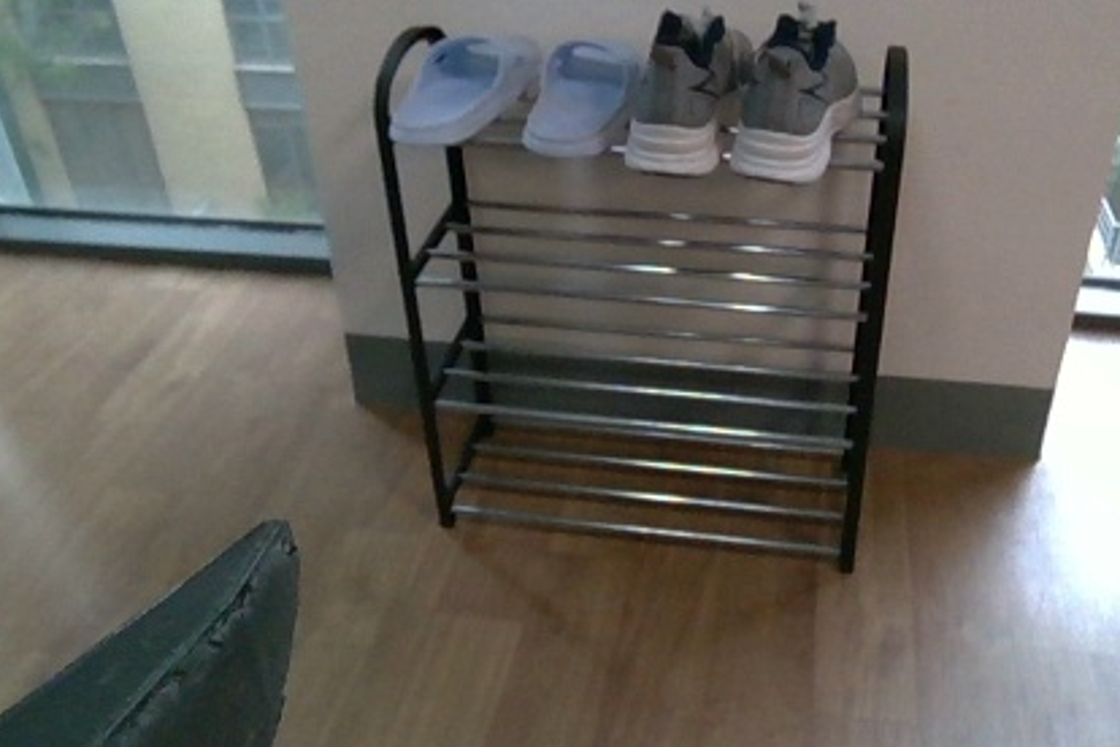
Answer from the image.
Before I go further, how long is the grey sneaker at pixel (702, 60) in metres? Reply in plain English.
A ruler laid along the grey sneaker at pixel (702, 60) would read about 0.154 m.
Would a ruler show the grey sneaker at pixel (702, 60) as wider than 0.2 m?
No
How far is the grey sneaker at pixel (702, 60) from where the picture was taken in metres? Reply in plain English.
The estimated depth of the grey sneaker at pixel (702, 60) from the camera is 0.993 m.
